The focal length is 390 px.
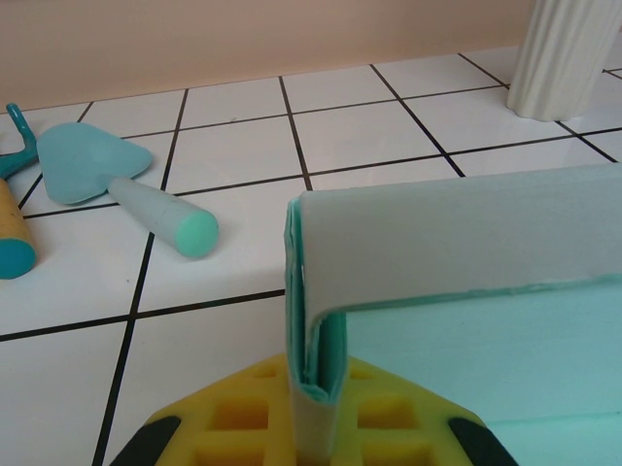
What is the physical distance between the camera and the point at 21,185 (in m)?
0.28

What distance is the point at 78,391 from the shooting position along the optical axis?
6.22 inches

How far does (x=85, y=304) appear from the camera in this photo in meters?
0.19

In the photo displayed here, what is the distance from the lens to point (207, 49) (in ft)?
1.36

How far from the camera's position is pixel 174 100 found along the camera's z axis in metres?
0.39

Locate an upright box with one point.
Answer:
(466, 262)

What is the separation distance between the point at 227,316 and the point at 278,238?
0.185ft

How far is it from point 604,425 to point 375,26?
1.379ft

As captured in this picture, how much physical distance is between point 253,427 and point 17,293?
0.640 ft

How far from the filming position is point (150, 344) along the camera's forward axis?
0.566ft

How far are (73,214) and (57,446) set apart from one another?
0.16m

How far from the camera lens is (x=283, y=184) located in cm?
25.8

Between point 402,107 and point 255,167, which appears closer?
point 255,167

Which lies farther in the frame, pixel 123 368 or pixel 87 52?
pixel 87 52

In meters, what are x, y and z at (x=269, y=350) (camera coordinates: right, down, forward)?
(-0.017, 0.050, 0.166)

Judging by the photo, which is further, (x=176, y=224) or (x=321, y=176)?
(x=321, y=176)

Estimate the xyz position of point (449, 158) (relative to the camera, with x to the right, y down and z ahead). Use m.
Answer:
(0.098, -0.053, 0.267)

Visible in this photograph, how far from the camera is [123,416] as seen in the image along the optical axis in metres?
0.15
